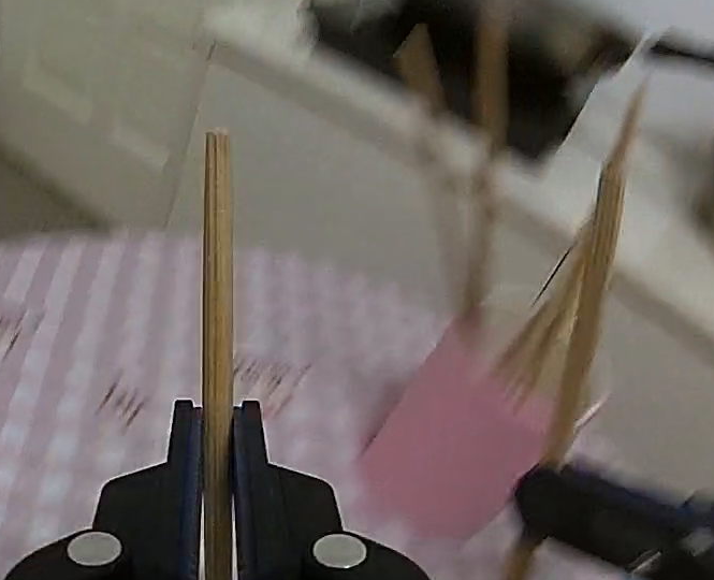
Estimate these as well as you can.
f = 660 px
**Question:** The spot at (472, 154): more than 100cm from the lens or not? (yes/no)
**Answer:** no

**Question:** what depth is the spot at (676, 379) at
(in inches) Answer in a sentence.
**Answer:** Along the camera's viewing axis, the spot at (676, 379) is 20.7in out.

